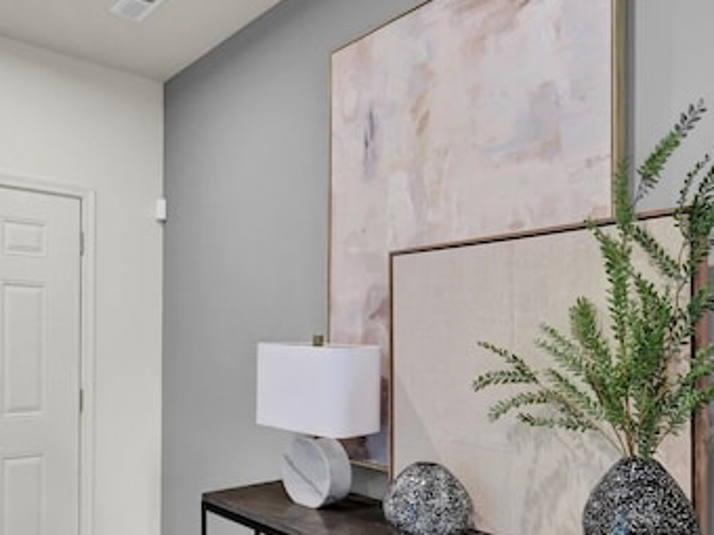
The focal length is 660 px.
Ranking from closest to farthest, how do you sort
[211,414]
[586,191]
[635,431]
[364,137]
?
[635,431]
[586,191]
[364,137]
[211,414]

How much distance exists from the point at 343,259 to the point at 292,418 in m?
0.59

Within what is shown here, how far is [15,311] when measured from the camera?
2.63m

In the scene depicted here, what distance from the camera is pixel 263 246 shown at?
2.58 metres

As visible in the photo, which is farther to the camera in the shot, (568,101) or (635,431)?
(568,101)

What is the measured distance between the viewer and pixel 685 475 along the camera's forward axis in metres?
1.42

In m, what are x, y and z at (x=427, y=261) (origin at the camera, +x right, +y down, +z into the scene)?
(0.19, -0.01, 1.91)

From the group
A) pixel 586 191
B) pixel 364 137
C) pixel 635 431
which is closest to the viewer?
pixel 635 431

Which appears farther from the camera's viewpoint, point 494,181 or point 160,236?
point 160,236

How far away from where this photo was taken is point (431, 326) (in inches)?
74.0

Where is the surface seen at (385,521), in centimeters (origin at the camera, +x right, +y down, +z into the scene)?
(7, 70, 180)

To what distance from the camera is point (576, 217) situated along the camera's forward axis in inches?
65.4

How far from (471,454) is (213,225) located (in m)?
1.60

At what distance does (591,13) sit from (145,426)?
2473 millimetres

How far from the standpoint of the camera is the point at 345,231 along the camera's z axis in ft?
7.23

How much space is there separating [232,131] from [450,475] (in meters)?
1.75

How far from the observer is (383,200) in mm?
2097

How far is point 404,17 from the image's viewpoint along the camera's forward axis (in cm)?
209

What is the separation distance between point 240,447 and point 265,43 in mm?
1628

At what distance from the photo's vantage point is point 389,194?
6.83 feet

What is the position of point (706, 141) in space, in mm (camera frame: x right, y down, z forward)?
(703, -252, 1524)

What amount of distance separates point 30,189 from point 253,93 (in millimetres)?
1055

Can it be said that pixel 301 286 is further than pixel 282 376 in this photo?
Yes
